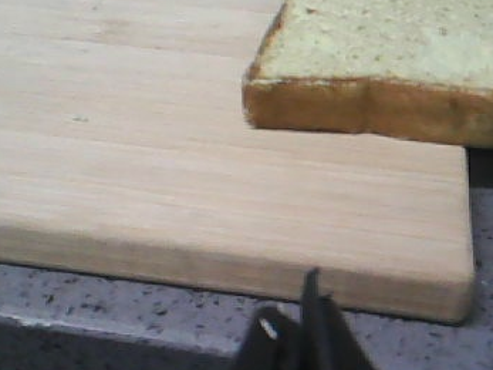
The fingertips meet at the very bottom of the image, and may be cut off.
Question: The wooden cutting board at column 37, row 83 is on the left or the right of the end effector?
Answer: left

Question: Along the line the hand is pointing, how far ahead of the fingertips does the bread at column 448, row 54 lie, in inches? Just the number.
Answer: 5.6

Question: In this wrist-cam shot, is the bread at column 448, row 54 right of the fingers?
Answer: yes

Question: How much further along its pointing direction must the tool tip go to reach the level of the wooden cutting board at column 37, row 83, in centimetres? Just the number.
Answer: 14.7

